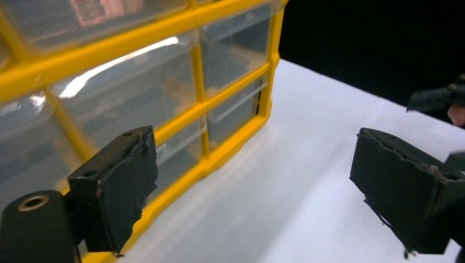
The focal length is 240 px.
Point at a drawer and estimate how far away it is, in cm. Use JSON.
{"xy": [125, 95], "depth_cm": 18.5}
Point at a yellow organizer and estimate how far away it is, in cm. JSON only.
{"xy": [116, 66], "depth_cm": 16.1}
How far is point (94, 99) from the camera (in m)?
0.167
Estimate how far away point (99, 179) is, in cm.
6.3
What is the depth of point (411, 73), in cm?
102.2
